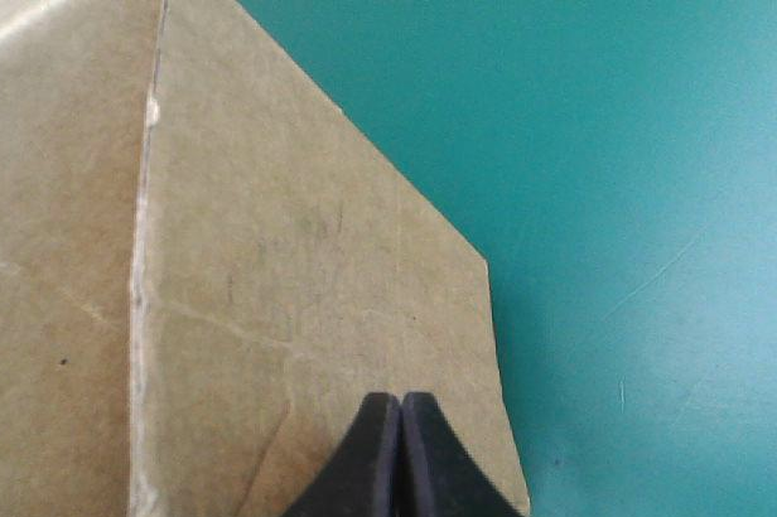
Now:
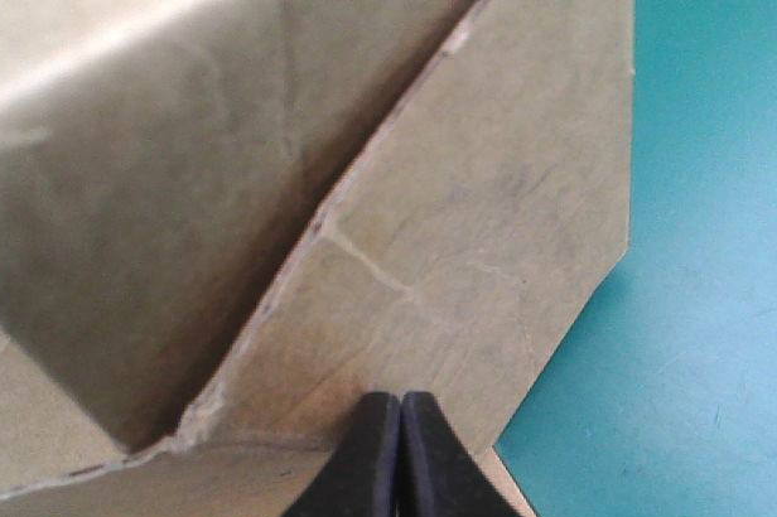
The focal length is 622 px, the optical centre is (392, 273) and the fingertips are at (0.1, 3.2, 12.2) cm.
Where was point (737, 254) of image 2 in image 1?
[599, 243]
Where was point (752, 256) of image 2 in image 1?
[614, 242]
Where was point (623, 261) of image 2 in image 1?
[493, 272]
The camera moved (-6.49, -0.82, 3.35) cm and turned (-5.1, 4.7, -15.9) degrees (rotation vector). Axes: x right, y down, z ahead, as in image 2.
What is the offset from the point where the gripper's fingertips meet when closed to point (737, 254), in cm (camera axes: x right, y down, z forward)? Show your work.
Match in image 1: (599, 243)
Lens distortion: small
Corrected for the turn = (599, 243) rotated by (5.1, -4.7, 15.9) degrees = (553, 239)
Disparity in x = 553 - 737 = -184 px
Pixels from centre = 553 - 392 = 161 px
Depth = (focal length * move right - pixels from centre * move ahead) / disparity = (622 * (-6.49) - 161 * 3.35) / (-184) = (-4036.78 - 539.35) / (-184) = -4576.13 / (-184) = 24.9 cm
Right of the camera = (x - centre x) * depth / focal length = (737 - 392) * 24.9 / 622 = 13.8 cm
Down from the camera = (y - centre y) * depth / focal length = (254 - 273) * 24.9 / 622 = -0.8 cm
From the fingertips = (right, down, depth) - fingertips = (13.8, -0.8, 24.9) - (0.1, 3.2, 12.2) = (13.7, -4.0, 12.7) cm
Between the fingers? no
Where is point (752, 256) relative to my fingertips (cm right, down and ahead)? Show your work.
Match in image 1: (614, 242)
Lens distortion: small
Corrected for the turn = (614, 242) rotated by (5.1, -4.7, 15.9) degrees = (567, 242)
Disparity in x = 567 - 752 = -185 px
Pixels from centre = 567 - 392 = 175 px
Depth = (focal length * move right - pixels from centre * move ahead) / disparity = (622 * (-6.49) - 175 * 3.35) / (-185) = (-4036.78 - 586.25) / (-185) = -4623.03 / (-185) = 25.0 cm
Right of the camera ≈ 14.3 cm
Down from the camera ≈ -0.7 cm
From the fingertips = (right, down, depth) - fingertips = (14.3, -0.7, 25.0) - (0.1, 3.2, 12.2) = (14.2, -3.9, 12.8) cm
Between the fingers? no
